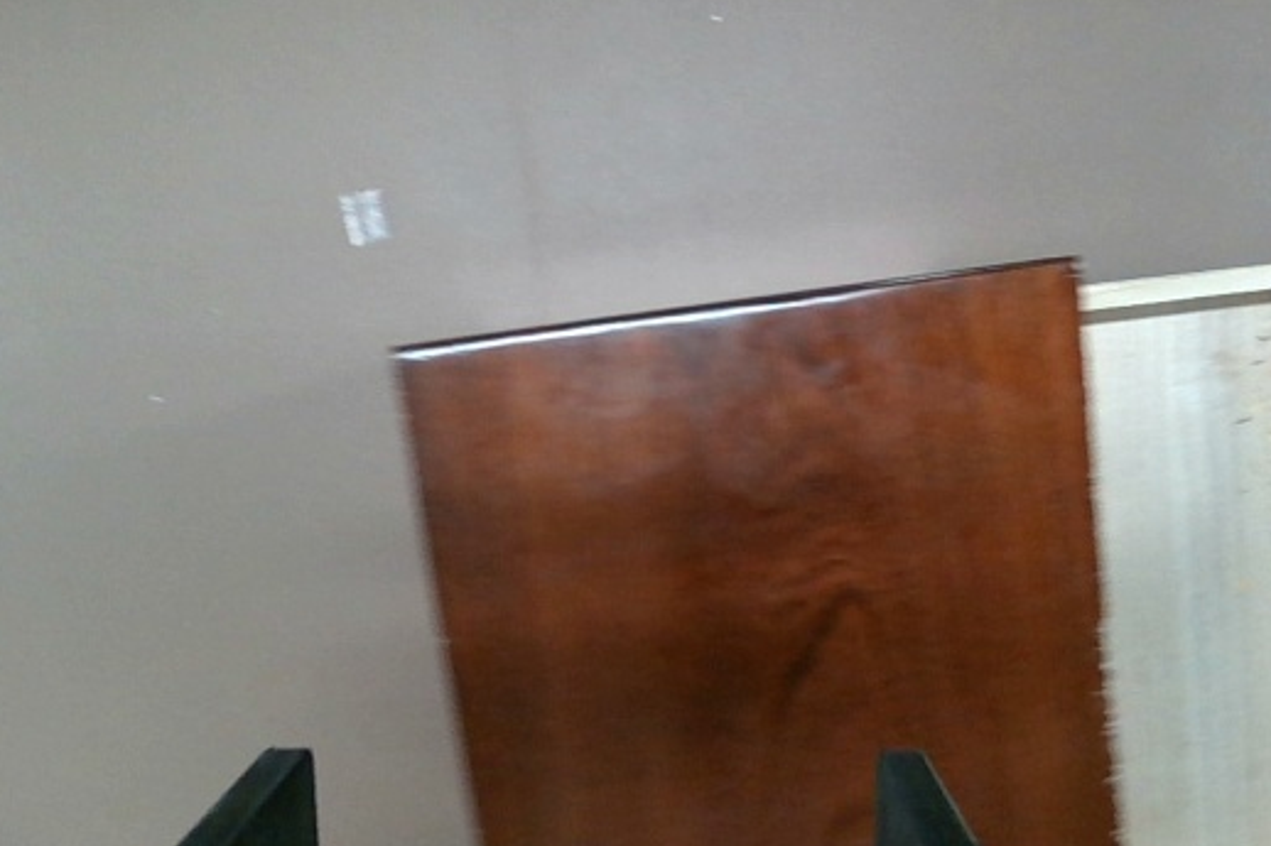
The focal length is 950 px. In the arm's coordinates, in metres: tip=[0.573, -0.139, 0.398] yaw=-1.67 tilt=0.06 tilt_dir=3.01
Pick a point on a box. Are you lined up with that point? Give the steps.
Box: pixel (749, 611)
Where the gripper would land: (631, 514)
Gap right in the picture ~ 0.044 m
Gap up in the picture ~ -0.040 m
Picture right, in the arm's axes = (cos(yaw), sin(yaw)) = (cos(-1.67), sin(-1.67)) = (-0.099, -0.995)
Picture up, in the arm's axes = (-sin(yaw), cos(yaw)) = (0.995, -0.099)
Move = gap right * picture right + gap up * picture up = 0.044 * (-0.099, -0.995) + (-0.040) * (0.995, -0.099) = (-0.044, -0.040) m
Goal = tip + move = (0.573, -0.139) + (-0.044, -0.040) = (0.529, -0.179) m
Distance to move = sqrt((-0.044)**2 + (-0.040)**2) = 0.059 m
Lined up (within 0.02 m)? 0.059 >= 0.02, so no
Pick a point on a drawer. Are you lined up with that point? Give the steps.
Drawer: pixel (1228, 587)
Where the gripper would land: (631, 514)
Gap right in the picture ~ 0.285 m
Gap up in the picture ~ -0.065 m
Picture right, in the arm's axes = (cos(yaw), sin(yaw)) = (cos(-1.67), sin(-1.67)) = (-0.099, -0.995)
Picture up, in the arm's axes = (-sin(yaw), cos(yaw)) = (0.995, -0.099)
Move = gap right * picture right + gap up * picture up = 0.285 * (-0.099, -0.995) + (-0.065) * (0.995, -0.099) = (-0.093, -0.277) m
Goal = tip + move = (0.573, -0.139) + (-0.093, -0.277) = (0.480, -0.416) m
Distance to move = sqrt((-0.093)**2 + (-0.277)**2) = 0.292 m
Lined up (within 0.02 m)? 0.292 >= 0.02, so no
